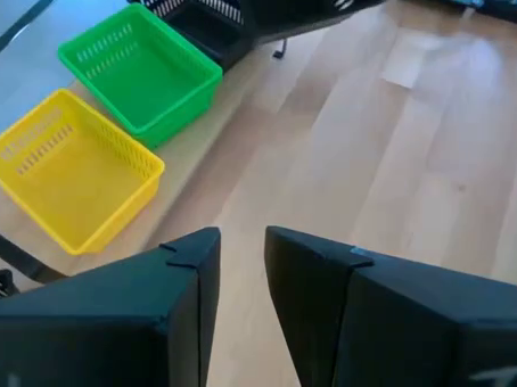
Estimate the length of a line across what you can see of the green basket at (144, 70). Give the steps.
Actual size ≈ 15.8 cm
Opposite edges: (101, 23), (193, 119)
Size in pixels = √((193 − 101)² + (119 − 23)²) = 133 px
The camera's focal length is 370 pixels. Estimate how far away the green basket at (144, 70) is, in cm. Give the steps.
Distance from the camera = focal length × actual size / size in pixels = 370 × 15.8 / 133 = 44.0 cm
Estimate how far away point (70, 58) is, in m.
0.418
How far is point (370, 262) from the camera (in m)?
0.067
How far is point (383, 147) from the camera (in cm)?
46.3
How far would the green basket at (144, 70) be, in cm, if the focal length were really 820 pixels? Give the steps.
Distance from the camera = focal length × actual size / size in pixels = 820 × 15.8 / 133 = 97.4 cm
